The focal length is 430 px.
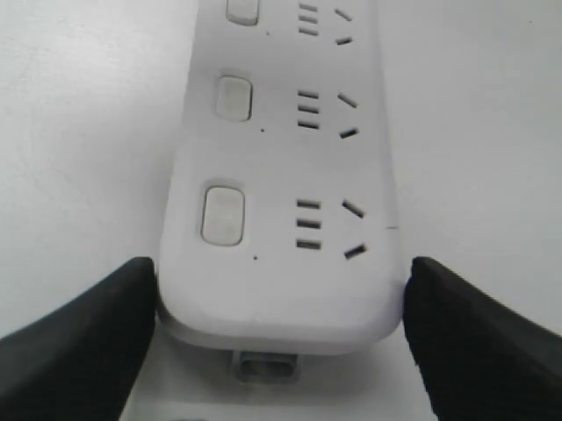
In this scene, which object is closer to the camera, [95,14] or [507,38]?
[95,14]

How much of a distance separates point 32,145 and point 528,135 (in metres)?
0.219

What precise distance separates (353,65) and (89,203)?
105 mm

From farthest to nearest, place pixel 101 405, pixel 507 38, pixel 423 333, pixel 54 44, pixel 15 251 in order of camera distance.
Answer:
pixel 507 38 → pixel 54 44 → pixel 15 251 → pixel 423 333 → pixel 101 405

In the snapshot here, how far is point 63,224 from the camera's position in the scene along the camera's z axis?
0.141 meters

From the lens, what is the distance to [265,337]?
11.3 cm

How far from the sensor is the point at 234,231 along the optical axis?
0.121m

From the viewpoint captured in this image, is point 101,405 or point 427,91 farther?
point 427,91

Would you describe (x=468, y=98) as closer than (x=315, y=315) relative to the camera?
No

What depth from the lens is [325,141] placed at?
0.461 ft

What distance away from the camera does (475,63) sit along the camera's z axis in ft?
0.759

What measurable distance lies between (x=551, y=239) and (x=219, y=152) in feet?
0.504

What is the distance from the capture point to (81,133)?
0.511ft

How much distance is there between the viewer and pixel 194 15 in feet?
0.638

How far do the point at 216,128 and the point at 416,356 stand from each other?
0.087 metres

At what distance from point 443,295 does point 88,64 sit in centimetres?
15.0

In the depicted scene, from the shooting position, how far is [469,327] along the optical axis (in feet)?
0.292

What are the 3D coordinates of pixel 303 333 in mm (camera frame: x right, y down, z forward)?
(6, 38, 114)

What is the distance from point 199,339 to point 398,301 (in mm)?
56

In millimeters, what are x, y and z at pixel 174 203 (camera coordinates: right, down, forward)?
(-30, 4, 124)

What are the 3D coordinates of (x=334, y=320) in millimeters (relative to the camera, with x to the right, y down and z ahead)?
(15, 35, 116)

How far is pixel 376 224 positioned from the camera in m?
0.131

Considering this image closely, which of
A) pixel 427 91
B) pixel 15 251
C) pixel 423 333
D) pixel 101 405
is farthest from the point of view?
pixel 427 91
